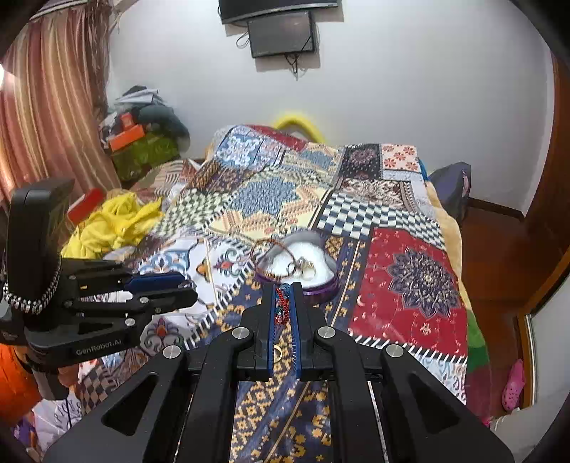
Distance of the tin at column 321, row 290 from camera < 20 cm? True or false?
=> False.
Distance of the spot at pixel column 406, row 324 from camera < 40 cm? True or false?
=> True.
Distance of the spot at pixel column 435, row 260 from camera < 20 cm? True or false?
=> False.
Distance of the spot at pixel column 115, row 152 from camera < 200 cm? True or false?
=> True.
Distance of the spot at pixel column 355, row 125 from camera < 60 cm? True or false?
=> False.
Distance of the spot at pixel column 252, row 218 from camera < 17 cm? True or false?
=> False.
